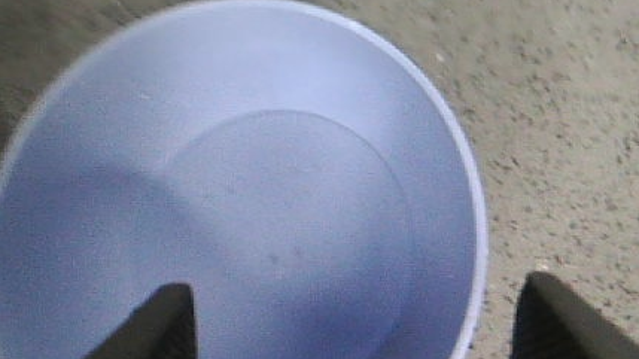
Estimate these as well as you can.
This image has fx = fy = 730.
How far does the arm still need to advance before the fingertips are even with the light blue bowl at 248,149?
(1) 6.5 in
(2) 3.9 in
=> (1)
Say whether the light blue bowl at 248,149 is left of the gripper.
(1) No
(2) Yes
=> (2)
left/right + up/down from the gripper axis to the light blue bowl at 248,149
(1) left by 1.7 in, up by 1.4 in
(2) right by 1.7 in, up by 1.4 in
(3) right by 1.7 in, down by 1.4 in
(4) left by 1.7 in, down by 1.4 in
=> (4)
